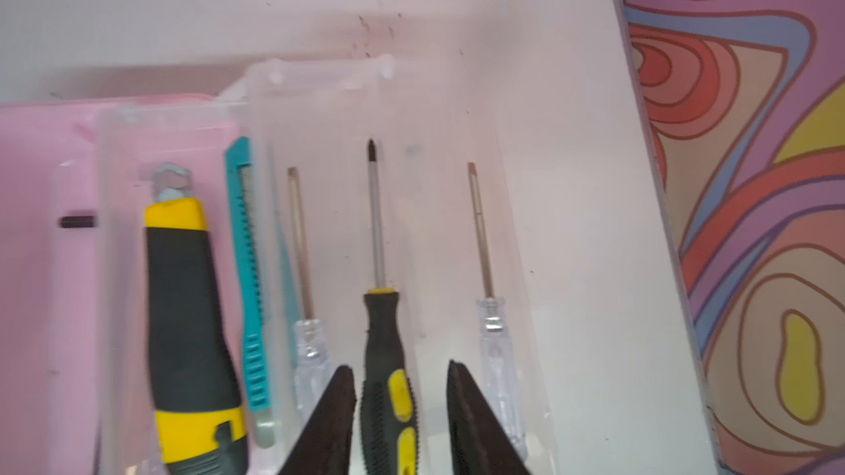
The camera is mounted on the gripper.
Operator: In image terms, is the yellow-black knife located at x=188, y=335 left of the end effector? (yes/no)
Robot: Yes
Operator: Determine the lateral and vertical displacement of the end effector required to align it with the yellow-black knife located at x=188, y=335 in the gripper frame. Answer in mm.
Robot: Left: 106 mm and down: 50 mm
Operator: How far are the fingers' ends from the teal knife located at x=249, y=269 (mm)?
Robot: 122 mm
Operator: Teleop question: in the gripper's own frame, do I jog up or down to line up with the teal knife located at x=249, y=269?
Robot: Down
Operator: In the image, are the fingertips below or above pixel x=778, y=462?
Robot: Above
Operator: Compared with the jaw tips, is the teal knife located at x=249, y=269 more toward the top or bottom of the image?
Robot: Top
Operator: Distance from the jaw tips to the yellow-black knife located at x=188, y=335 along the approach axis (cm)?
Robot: 6.2 cm
